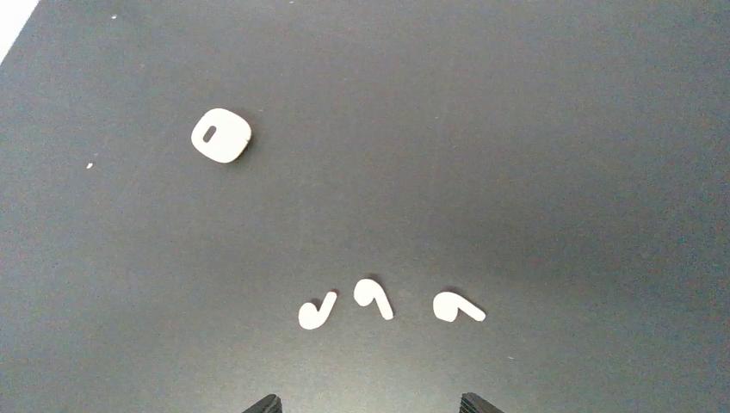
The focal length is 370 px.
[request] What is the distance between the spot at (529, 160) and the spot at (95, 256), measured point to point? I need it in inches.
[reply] 15.5
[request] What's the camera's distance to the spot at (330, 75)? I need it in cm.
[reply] 34.7
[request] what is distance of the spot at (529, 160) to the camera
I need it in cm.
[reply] 26.6
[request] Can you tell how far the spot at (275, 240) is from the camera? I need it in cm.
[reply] 30.4
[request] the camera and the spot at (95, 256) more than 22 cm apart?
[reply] yes
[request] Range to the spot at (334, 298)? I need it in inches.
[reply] 10.6
